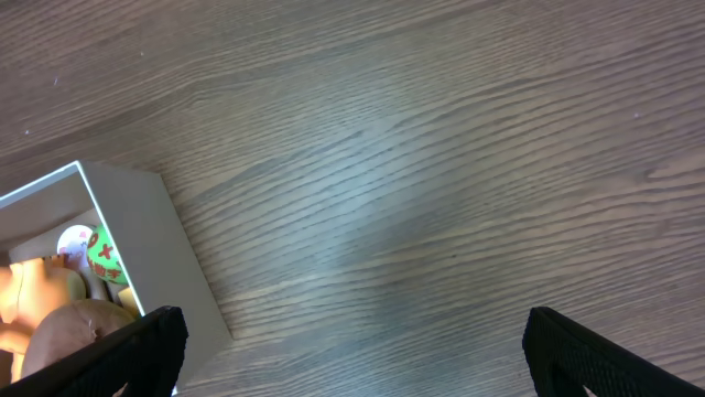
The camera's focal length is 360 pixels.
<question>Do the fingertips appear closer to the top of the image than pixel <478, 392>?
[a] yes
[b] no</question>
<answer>[a] yes</answer>
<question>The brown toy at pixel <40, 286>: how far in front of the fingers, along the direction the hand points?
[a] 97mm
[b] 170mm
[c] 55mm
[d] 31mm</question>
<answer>[b] 170mm</answer>
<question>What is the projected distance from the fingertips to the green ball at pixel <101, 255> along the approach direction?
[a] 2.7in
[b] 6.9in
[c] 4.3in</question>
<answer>[b] 6.9in</answer>
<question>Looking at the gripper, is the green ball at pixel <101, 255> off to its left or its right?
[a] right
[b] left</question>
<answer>[b] left</answer>
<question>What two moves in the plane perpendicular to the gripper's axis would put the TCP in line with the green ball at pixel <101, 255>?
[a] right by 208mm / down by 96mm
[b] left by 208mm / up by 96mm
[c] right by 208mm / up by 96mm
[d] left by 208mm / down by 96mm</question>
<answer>[d] left by 208mm / down by 96mm</answer>
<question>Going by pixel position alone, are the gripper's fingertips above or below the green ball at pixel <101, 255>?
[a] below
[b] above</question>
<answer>[a] below</answer>
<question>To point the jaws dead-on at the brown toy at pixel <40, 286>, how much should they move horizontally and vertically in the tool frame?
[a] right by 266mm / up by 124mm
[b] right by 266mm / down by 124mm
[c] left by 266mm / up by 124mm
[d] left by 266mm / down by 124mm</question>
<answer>[d] left by 266mm / down by 124mm</answer>
